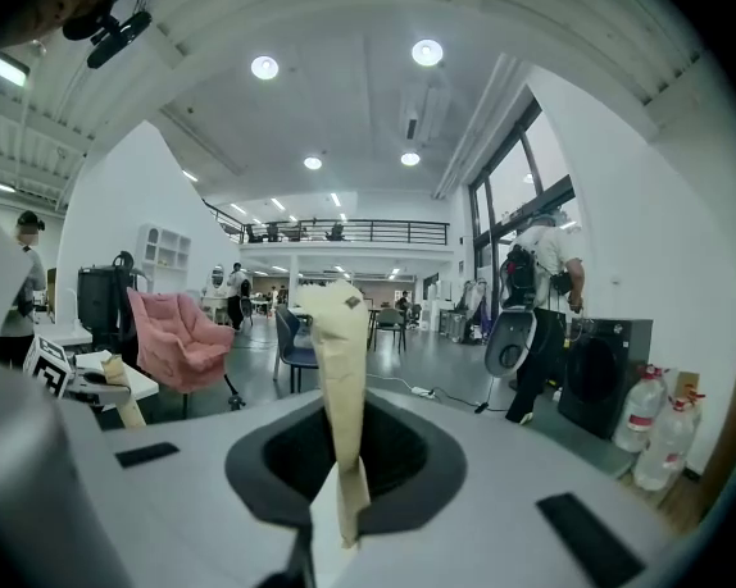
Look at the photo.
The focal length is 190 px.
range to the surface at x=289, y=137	4.44 meters.
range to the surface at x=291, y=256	6.10 meters.
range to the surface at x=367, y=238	6.37 meters.
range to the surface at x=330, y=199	7.06 meters.
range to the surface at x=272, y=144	4.58 meters.
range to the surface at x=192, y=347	1.12 meters.
